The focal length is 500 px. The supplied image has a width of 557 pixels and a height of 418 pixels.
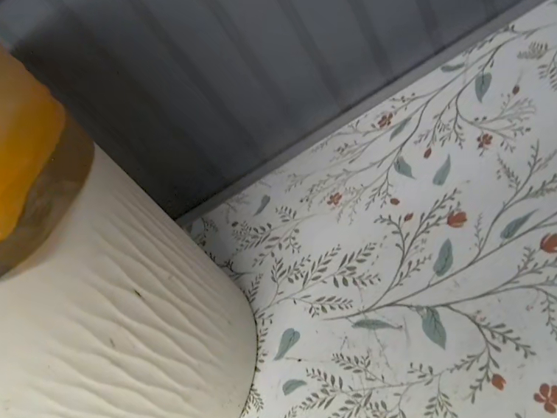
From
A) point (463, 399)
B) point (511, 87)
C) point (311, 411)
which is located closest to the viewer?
point (463, 399)

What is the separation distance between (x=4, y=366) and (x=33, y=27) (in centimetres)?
32.9

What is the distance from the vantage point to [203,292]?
0.387 metres

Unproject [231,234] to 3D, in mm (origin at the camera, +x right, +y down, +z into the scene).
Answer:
(-52, 29, 548)

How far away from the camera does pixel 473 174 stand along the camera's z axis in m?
0.417

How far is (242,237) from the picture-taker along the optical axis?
1.760 ft

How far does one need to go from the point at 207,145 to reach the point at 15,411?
37.0 centimetres

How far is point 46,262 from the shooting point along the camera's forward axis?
26.8cm

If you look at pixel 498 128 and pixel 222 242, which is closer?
pixel 498 128

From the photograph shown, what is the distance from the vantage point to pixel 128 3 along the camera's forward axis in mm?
478

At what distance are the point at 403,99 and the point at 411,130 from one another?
44 mm

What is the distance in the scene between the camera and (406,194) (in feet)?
1.458

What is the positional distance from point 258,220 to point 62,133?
0.843ft

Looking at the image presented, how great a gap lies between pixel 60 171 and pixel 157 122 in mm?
283

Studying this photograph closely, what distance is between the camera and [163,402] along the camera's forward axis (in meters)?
0.342

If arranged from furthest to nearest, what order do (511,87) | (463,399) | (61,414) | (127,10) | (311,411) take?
(127,10)
(511,87)
(311,411)
(463,399)
(61,414)

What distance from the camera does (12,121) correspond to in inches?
10.63

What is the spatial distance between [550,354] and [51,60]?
0.491 m

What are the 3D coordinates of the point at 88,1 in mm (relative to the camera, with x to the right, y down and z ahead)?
(-170, -169, 474)

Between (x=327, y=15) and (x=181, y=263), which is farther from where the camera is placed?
(x=327, y=15)

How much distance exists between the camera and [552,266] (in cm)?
33.7

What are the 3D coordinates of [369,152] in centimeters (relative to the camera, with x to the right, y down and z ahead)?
(9.0, -4.9, 49.7)

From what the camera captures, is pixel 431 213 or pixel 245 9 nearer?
pixel 431 213
